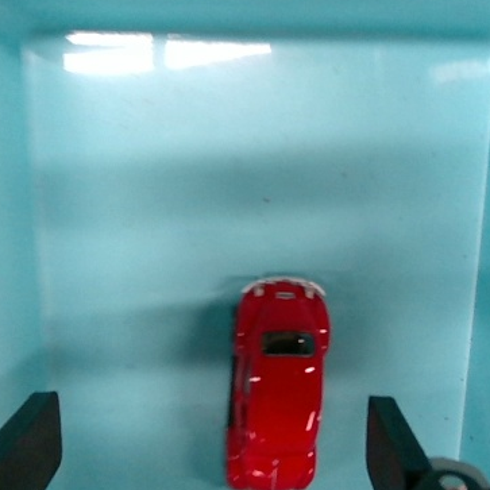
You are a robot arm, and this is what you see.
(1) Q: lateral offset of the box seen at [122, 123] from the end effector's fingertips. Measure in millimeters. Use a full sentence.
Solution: Compared with the fingertips, the box sits off to the side by 48 millimeters left.
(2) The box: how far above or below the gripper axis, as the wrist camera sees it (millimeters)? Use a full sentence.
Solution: In the gripper's frame, the box sits relative to its pointing line, up or down, at 94 millimeters up.
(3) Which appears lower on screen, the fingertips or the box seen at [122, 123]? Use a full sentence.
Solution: The fingertips are lower in the picture.
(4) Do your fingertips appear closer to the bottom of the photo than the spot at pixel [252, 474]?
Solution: No.
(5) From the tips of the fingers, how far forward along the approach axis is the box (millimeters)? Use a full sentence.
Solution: The fingertips would come level with the box after a forward move of 88 millimeters.
